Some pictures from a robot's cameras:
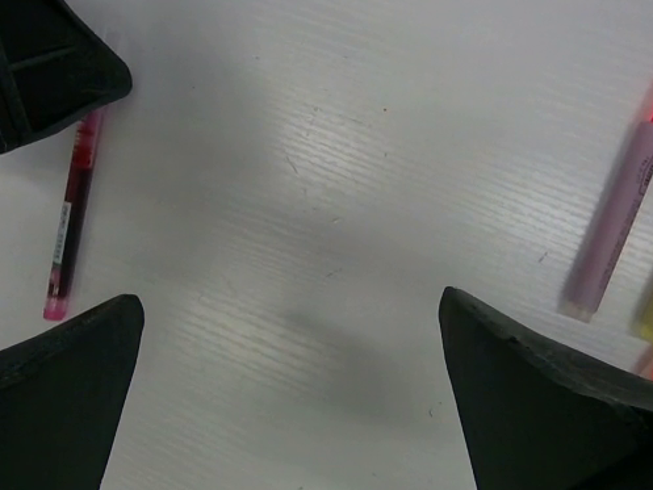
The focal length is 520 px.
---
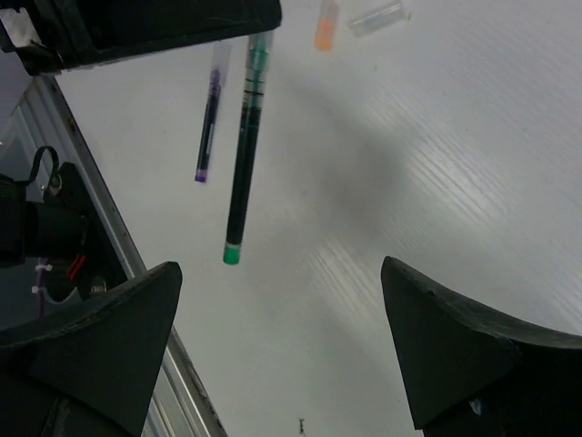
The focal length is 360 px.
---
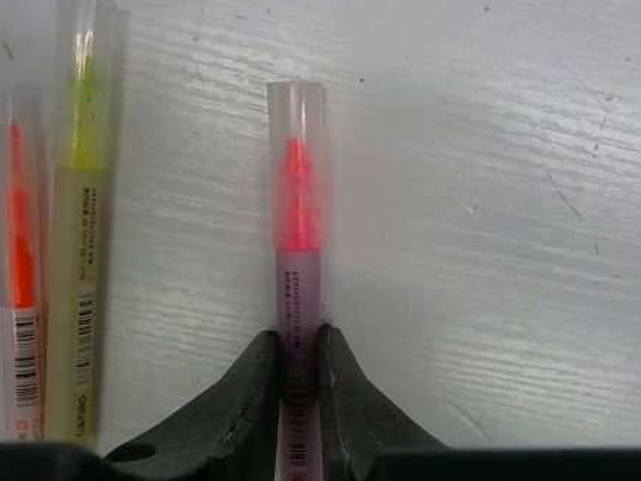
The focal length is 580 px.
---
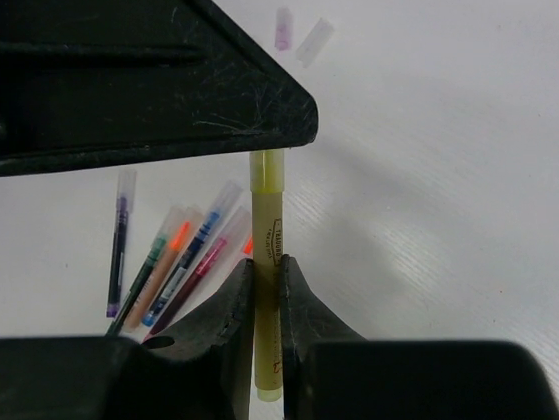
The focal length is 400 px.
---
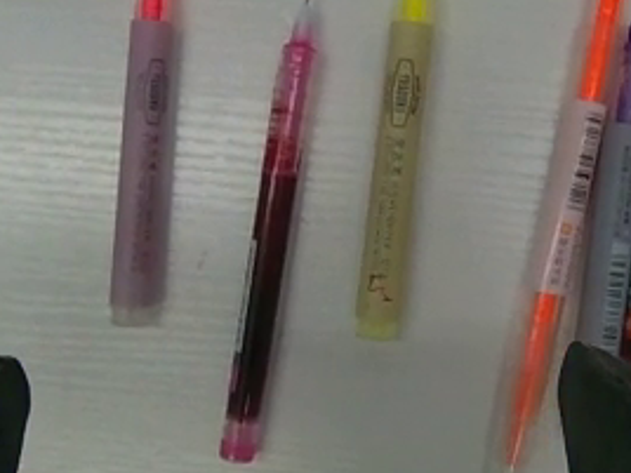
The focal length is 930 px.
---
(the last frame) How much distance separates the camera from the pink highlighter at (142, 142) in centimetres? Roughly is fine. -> 24
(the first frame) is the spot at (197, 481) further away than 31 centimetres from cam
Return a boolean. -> False
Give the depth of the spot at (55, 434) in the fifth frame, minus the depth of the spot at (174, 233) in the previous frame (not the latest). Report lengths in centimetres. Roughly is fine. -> -9
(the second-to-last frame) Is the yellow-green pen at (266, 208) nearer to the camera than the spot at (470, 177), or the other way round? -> yellow-green pen at (266, 208)
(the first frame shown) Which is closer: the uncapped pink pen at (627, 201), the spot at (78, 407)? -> spot at (78, 407)
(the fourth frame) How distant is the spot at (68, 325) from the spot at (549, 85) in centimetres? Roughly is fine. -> 44
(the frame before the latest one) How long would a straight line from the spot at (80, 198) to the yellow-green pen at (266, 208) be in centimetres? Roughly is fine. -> 33
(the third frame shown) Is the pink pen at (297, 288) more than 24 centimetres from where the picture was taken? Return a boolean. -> False
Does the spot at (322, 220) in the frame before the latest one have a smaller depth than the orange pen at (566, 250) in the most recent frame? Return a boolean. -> False
